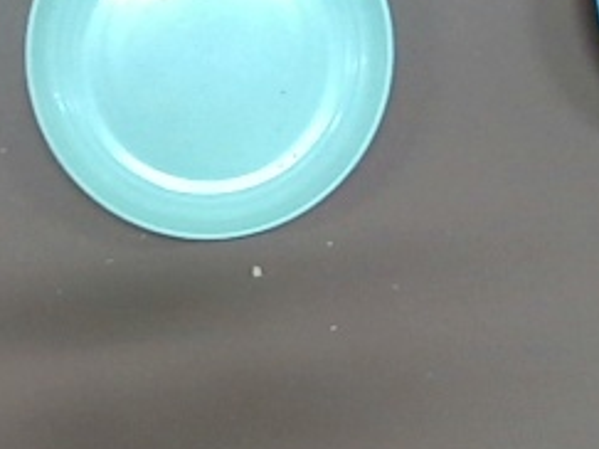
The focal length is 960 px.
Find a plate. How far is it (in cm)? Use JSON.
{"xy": [210, 30], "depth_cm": 53.1}
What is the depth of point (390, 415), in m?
0.587
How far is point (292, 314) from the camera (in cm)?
57.3
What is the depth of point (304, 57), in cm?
53.3
